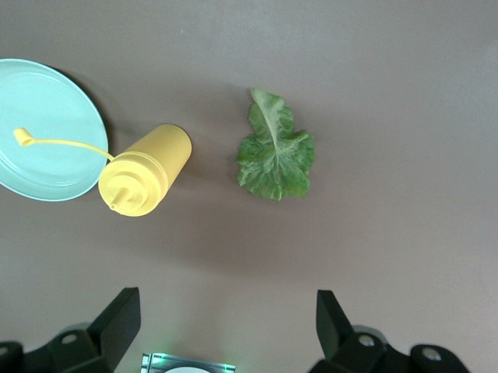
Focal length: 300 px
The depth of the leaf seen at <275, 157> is 0.434m.
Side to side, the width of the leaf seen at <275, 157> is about 0.108m.
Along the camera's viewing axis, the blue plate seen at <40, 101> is 0.411m out.
